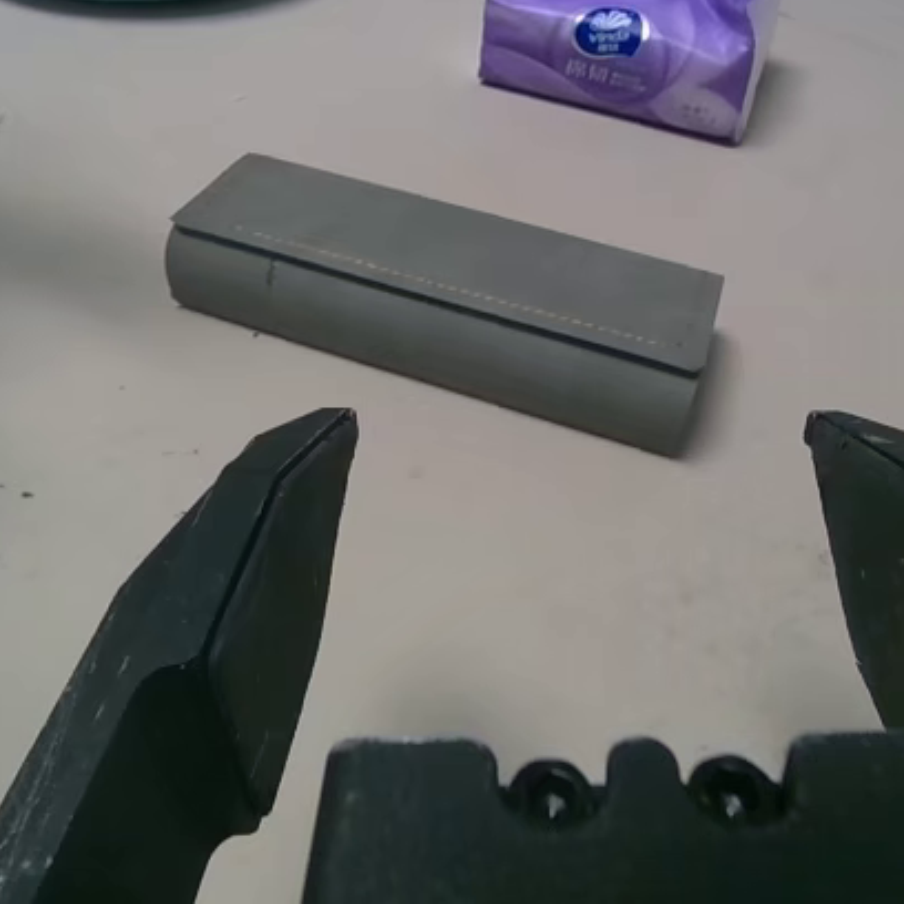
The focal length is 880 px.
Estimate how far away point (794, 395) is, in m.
0.25
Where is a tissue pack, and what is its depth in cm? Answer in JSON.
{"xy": [634, 36], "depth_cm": 34.9}
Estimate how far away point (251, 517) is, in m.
0.09
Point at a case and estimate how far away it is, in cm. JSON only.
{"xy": [442, 295], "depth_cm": 22.8}
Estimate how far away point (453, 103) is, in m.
0.37
